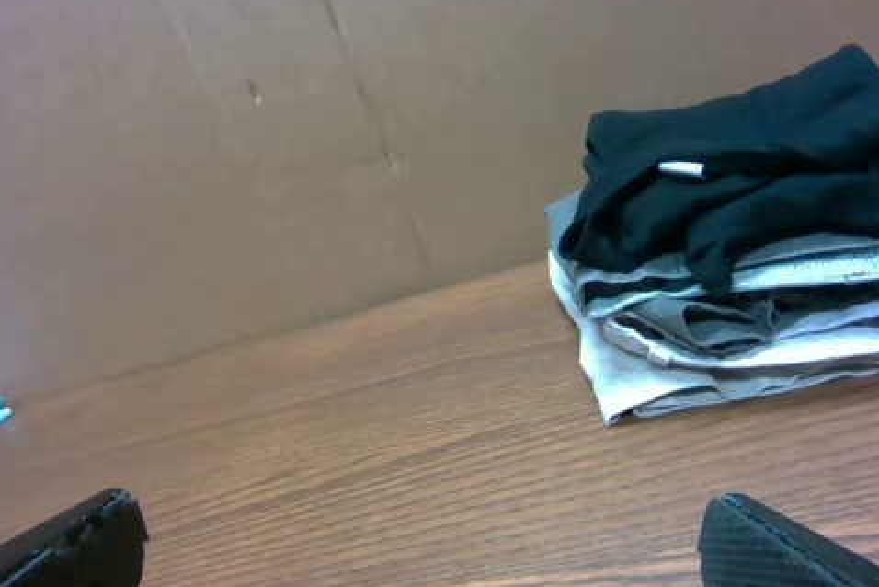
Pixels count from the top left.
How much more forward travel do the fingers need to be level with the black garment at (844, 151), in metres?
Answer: Looks like 0.239 m.
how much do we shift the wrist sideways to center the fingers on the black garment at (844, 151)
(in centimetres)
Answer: From here, 21.6 cm right.
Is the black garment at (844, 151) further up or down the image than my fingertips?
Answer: The black garment at (844, 151) is further up in the image.
